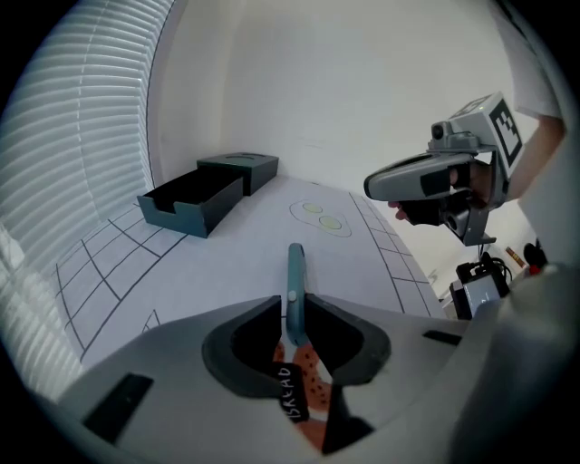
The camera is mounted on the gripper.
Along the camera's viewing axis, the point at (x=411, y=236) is 504mm out.
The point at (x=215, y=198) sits 173mm from the camera.
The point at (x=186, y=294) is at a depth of 105mm.
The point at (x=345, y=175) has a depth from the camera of 452mm.
